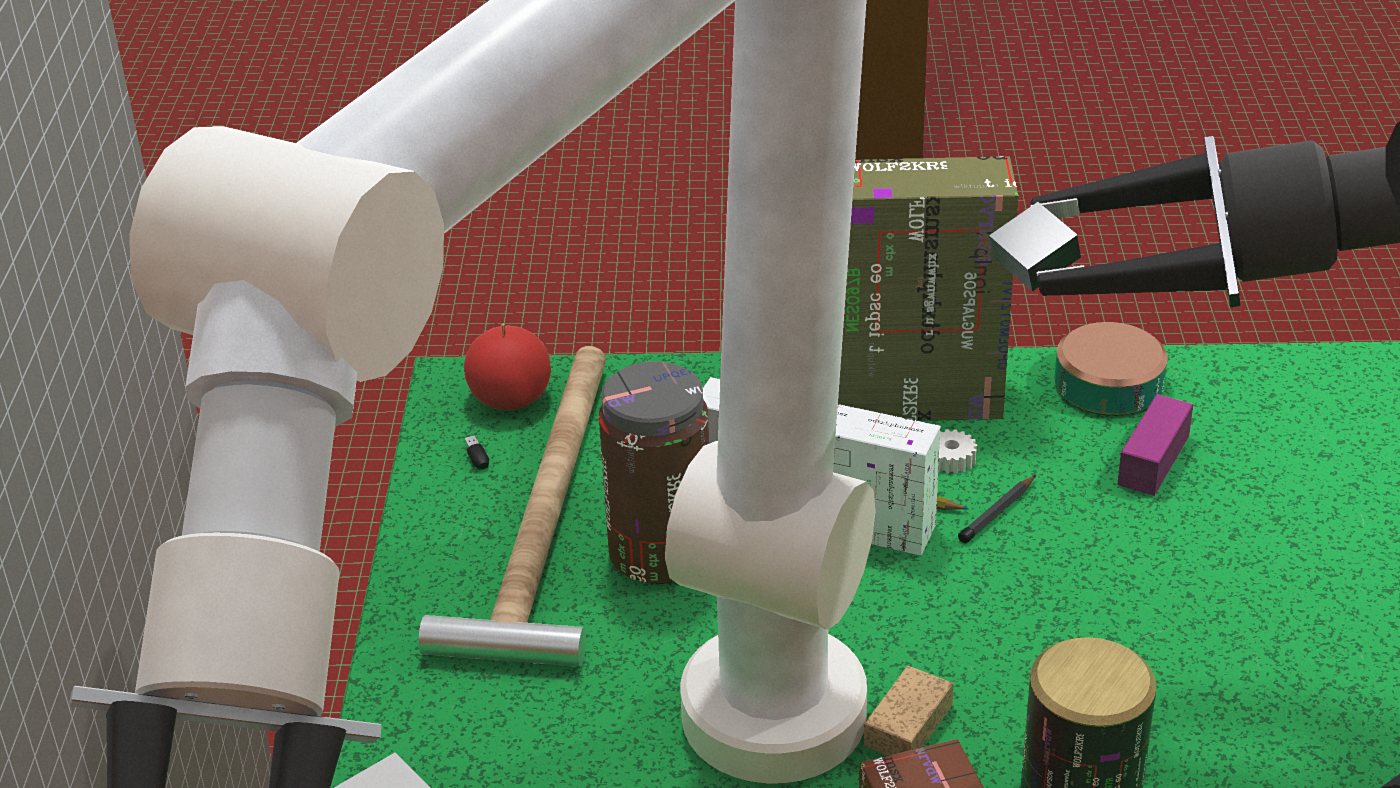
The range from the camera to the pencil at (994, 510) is 5 feet.
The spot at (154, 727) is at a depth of 3 feet.
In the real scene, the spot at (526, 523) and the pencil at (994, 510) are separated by 1 foot, point to point.
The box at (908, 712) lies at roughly 4 feet from the camera.
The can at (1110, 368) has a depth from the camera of 5 feet.
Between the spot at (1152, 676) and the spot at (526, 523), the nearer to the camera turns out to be the spot at (1152, 676).
